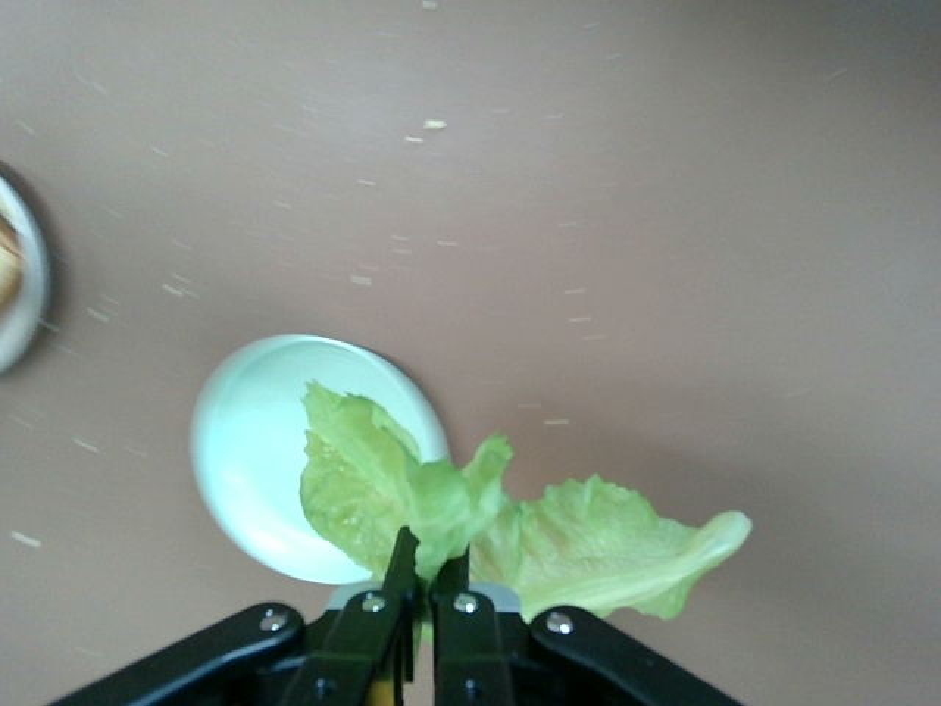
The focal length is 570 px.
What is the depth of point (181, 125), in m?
0.429
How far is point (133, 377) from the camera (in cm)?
47.7
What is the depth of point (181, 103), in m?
0.426
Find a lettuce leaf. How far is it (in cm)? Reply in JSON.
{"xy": [593, 547], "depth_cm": 18.1}
